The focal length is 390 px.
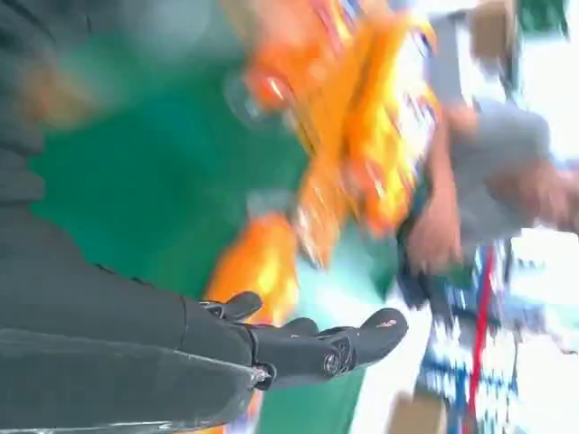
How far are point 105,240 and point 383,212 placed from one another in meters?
0.40

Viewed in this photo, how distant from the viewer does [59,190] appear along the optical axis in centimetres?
23.3

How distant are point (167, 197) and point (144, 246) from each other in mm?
40

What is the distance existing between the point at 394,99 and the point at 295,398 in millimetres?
421

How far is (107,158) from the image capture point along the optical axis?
0.838 feet

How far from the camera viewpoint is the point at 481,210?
3.021ft

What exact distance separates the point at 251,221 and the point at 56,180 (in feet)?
0.63

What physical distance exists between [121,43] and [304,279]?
341mm

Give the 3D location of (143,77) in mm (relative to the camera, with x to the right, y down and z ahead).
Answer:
(-99, -95, 270)

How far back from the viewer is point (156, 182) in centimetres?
29.0

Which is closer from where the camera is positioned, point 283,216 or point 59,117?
point 59,117

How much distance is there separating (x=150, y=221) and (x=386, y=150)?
1.044 feet

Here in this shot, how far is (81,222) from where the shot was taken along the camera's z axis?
248mm

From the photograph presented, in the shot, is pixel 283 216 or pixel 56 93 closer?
pixel 56 93

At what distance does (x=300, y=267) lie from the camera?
0.49m

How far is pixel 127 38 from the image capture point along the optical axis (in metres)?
0.26

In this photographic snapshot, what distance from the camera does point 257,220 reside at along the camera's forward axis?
1.303 feet

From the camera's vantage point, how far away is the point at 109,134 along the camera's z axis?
0.836 feet

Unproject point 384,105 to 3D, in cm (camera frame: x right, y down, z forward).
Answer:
(12.2, -14.2, 49.0)

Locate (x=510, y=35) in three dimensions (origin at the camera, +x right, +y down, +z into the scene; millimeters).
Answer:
(753, -618, 1281)
